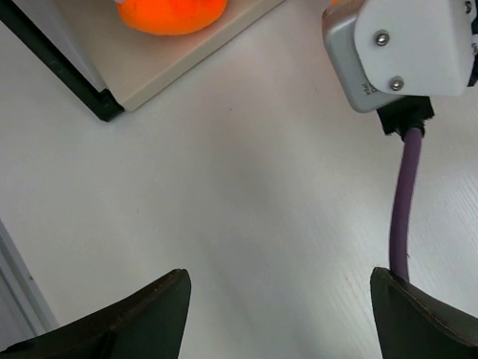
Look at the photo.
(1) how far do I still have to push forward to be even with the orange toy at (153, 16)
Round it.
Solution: 23 centimeters
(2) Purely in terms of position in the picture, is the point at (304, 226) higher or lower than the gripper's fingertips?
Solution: higher
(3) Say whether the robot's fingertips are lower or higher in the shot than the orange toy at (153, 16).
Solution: lower
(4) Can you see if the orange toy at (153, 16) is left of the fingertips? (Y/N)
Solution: Y
